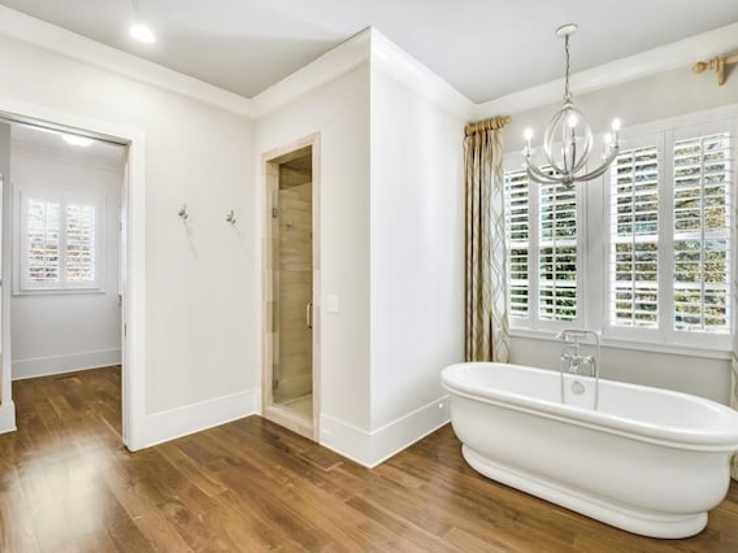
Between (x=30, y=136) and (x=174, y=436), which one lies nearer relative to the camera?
(x=174, y=436)

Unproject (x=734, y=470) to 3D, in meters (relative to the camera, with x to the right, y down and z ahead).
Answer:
(2.31, 1.23, 2.40)

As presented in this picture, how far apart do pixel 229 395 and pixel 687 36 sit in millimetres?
4348

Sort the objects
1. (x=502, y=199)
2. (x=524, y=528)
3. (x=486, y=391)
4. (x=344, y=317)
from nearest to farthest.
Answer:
(x=524, y=528), (x=486, y=391), (x=344, y=317), (x=502, y=199)

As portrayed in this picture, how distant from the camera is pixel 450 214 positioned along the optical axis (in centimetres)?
353

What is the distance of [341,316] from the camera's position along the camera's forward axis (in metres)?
2.93

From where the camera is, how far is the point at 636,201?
9.25ft

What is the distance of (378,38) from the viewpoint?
2620mm

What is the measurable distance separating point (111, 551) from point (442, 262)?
9.15 feet

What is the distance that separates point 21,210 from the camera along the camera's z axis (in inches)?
196

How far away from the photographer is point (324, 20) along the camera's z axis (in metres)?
2.48

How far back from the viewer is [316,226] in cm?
309

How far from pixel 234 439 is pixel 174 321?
41.2 inches

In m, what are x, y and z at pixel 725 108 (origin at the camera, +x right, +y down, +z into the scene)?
(2.33, -1.10, 2.49)

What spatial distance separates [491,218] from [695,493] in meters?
2.35

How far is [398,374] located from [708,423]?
1858mm

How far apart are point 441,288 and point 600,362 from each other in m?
1.37

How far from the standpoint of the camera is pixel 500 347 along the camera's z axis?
137 inches

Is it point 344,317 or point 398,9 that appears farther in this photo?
point 344,317

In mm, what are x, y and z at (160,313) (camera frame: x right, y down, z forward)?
(-1606, 286, 3138)

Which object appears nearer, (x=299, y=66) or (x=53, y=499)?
(x=53, y=499)

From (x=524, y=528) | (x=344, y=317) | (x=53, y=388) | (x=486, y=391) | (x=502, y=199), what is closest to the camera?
(x=524, y=528)

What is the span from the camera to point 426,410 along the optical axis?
3221 mm
